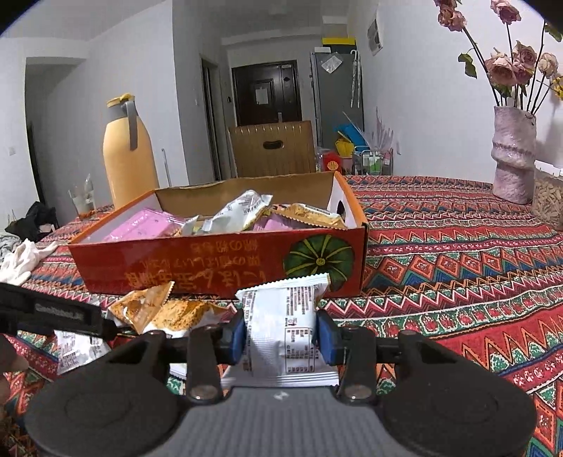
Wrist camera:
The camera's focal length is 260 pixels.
The open orange box located at (218, 267) — depth? About 8.7 inches.
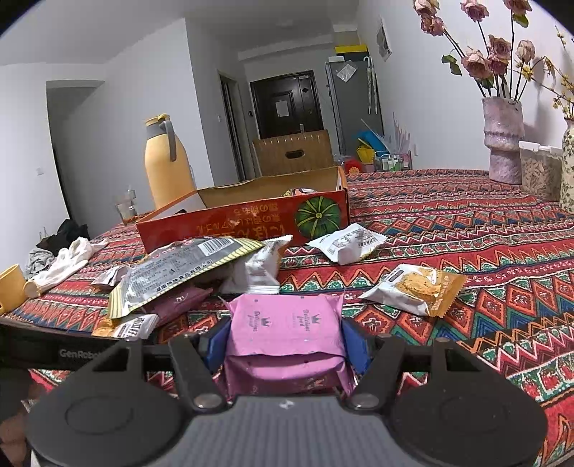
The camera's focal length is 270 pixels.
The open orange cardboard box located at (244, 223) — depth? About 13.6 inches.
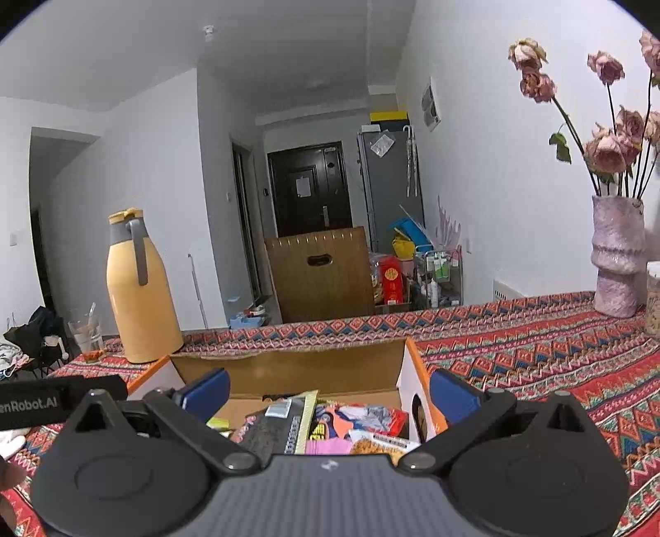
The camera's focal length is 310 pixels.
Pixel (129, 150) — depth? About 93.8 inches.
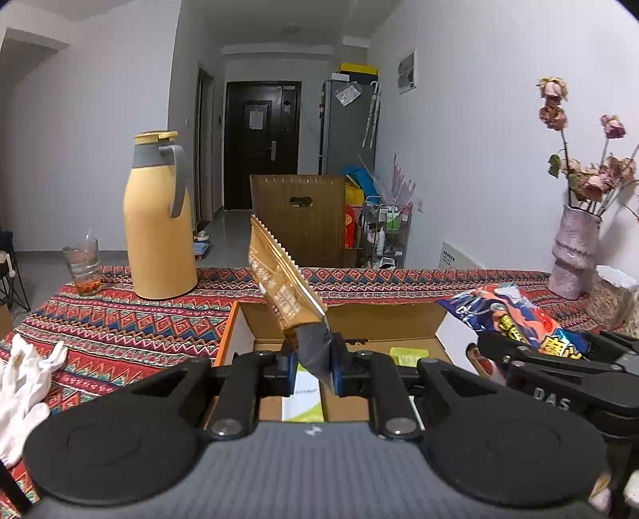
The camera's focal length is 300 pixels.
The open cardboard box located at (360, 315) — depth? About 16.4 inches.
